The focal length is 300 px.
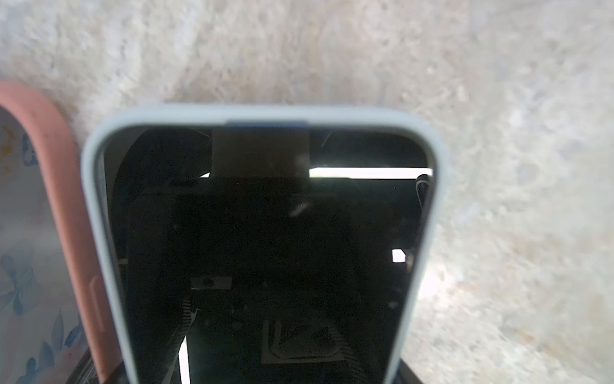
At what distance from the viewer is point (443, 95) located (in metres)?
0.073

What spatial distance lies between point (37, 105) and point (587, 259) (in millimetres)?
139

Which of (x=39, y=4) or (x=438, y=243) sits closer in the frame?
(x=39, y=4)

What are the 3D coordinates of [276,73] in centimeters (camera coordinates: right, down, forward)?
(-0.7, -2.5, 6.8)

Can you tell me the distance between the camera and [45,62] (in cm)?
6.2

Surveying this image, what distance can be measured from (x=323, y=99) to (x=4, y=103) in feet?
0.223

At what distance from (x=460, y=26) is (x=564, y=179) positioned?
0.043 m

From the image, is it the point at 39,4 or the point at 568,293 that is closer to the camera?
the point at 39,4

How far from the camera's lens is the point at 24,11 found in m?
0.058

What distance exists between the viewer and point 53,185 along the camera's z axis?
5.9cm

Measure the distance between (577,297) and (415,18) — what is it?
8.4 centimetres

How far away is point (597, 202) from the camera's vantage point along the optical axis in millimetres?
85

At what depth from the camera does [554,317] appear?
9.8 centimetres

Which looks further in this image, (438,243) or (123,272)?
(438,243)

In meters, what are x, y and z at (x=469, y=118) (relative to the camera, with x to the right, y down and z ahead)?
(0.036, -0.015, 0.075)

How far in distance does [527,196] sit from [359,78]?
0.165 ft

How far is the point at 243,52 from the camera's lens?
0.215ft

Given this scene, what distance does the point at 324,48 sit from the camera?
0.221 feet

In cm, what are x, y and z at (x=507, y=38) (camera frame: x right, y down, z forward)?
(4.0, -2.9, 7.0)

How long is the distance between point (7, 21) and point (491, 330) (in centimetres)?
14.8

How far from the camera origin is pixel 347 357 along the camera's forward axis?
0.269 feet
